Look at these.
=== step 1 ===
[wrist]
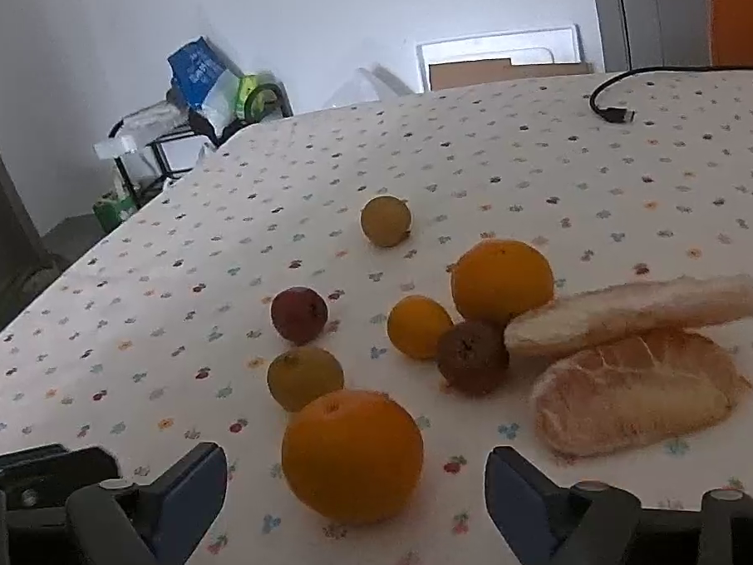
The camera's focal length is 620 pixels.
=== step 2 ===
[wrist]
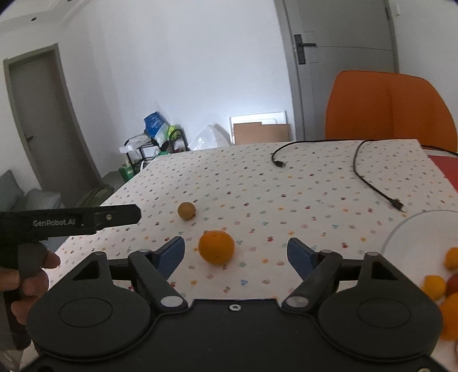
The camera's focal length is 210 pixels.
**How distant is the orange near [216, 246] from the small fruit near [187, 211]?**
10.4cm

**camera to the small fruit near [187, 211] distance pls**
30.0cm

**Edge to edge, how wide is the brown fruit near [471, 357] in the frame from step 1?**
2.4cm

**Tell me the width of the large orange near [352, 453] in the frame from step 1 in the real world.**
4.2cm

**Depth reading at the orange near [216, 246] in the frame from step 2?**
21.2cm

